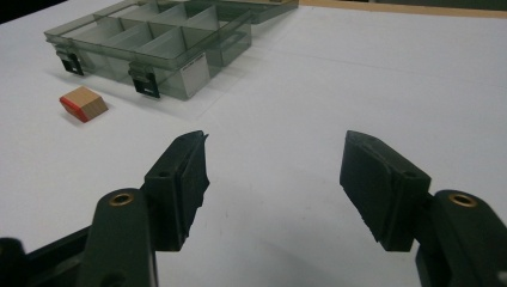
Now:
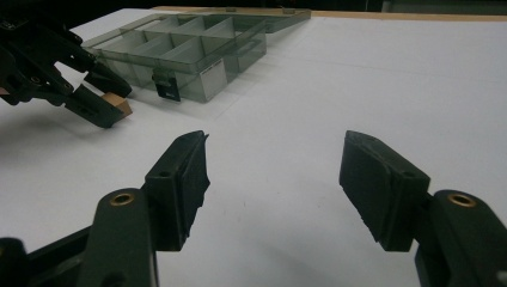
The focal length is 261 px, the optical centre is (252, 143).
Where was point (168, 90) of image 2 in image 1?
[146, 86]
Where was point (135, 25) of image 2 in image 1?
[111, 11]
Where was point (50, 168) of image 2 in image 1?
[16, 172]
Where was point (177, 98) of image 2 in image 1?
[156, 95]
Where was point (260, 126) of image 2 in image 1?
[244, 126]
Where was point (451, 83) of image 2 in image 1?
[438, 82]
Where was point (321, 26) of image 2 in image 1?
[309, 17]
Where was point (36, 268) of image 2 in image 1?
on the gripper
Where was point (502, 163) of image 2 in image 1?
[485, 169]
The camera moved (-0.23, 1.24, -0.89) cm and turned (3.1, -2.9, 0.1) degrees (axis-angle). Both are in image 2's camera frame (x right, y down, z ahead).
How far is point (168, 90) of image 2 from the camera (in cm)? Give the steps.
In image 1: (146, 86)
Lens distortion: small
Corrected for the turn = (146, 86) rotated by (-3.1, 2.9, -0.1) degrees = (162, 102)
Disparity in y = 102 − 90 = 12 px
Pixels from centre = 102 − 143 = -41 px
Depth = (focal length × move down − pixels from centre × move ahead) / disparity = (261 × 1.24 − (-41) × (-0.89)) / 12 = (323.64 − 36.49) / 12 = 287.15 / 12 = 23.9 cm
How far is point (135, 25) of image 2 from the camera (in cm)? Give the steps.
In image 1: (111, 11)
Lens distortion: small
Corrected for the turn = (111, 11) rotated by (-3.1, 2.9, -0.1) degrees = (131, 32)
Disparity in y = 32 − 25 = 7 px, too small to triangulate
Depth ≈ 36.1 cm
